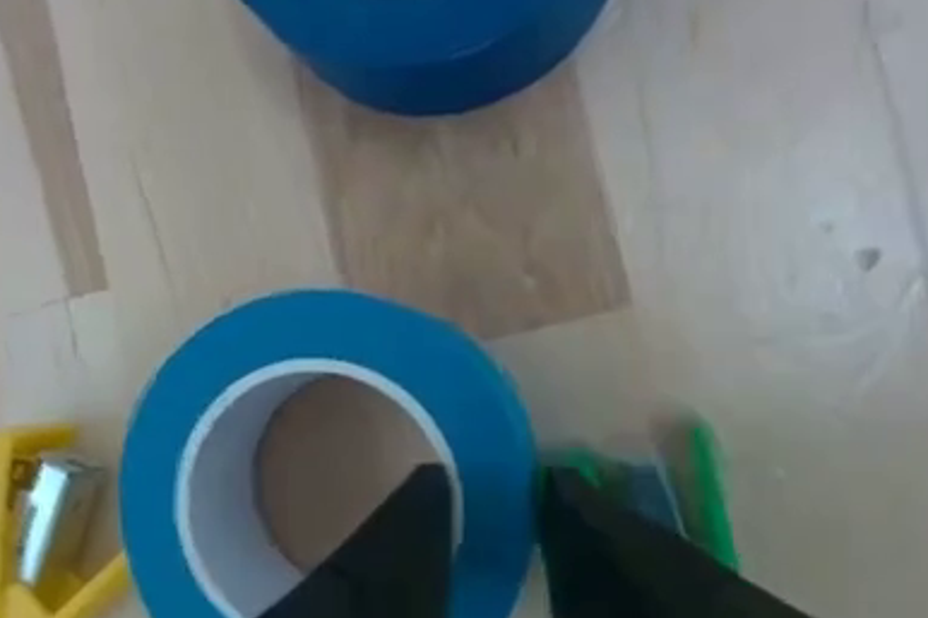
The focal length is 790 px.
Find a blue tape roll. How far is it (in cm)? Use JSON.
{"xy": [429, 44], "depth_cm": 9.2}
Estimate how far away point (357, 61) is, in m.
0.10
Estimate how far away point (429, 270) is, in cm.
11.4
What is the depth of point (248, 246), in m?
0.12
